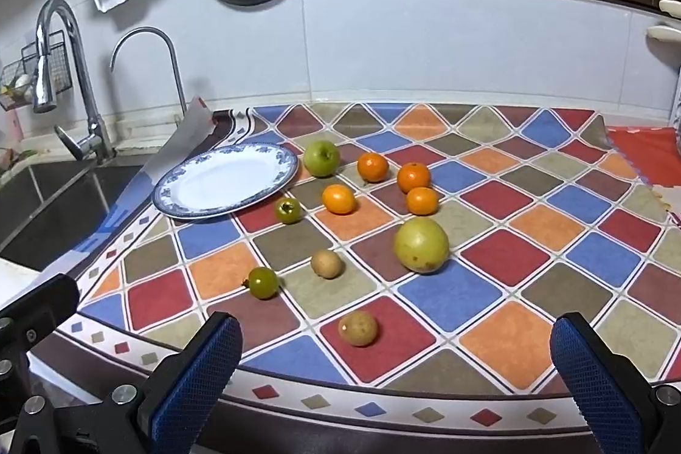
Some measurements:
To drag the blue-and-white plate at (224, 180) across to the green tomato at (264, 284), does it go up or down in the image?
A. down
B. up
A
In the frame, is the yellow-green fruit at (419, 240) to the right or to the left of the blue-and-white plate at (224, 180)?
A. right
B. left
A
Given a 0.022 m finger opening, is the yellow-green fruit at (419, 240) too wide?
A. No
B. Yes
B
